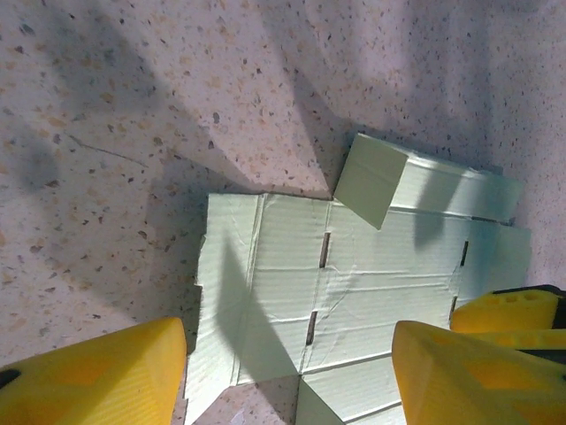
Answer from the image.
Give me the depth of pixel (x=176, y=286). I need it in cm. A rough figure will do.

15

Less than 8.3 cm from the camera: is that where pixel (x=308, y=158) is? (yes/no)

No

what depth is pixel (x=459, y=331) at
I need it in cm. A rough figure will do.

23

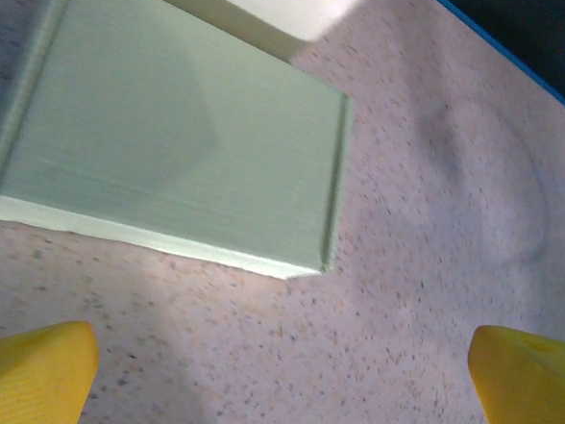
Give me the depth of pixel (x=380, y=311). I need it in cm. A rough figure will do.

26

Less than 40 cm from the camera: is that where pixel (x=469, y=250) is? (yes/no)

Yes

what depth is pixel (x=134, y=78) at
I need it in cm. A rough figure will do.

15

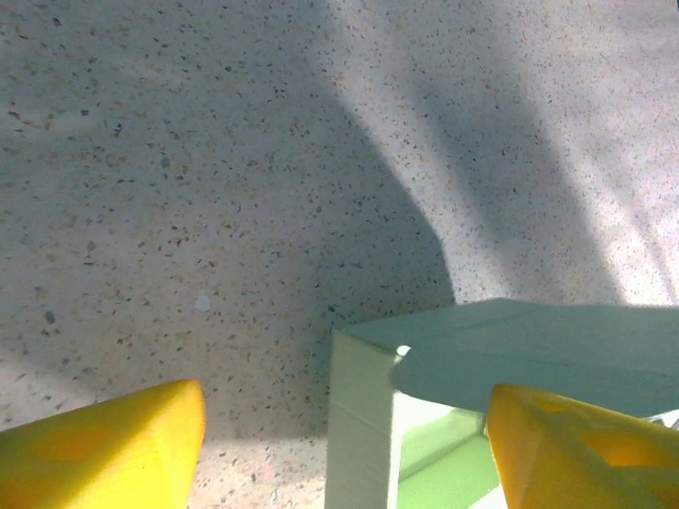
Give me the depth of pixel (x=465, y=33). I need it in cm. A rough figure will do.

31

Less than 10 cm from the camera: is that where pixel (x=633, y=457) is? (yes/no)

Yes

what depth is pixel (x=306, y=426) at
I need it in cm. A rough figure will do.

23

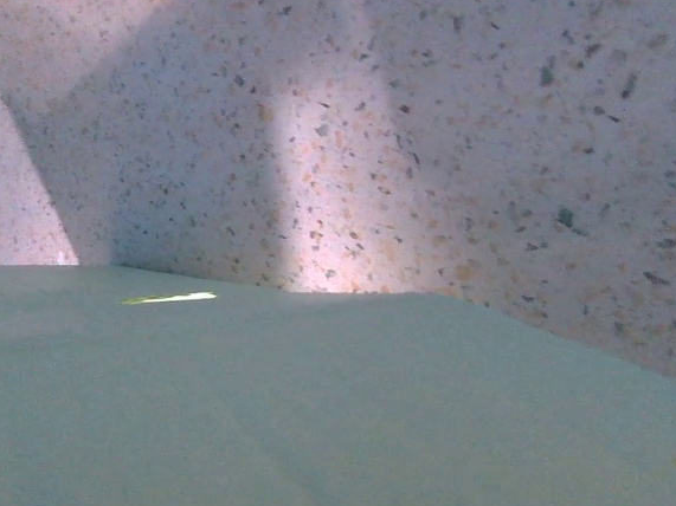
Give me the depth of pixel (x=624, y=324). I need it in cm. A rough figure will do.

10

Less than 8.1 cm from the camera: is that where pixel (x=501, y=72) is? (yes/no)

No

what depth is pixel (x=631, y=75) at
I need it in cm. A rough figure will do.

9

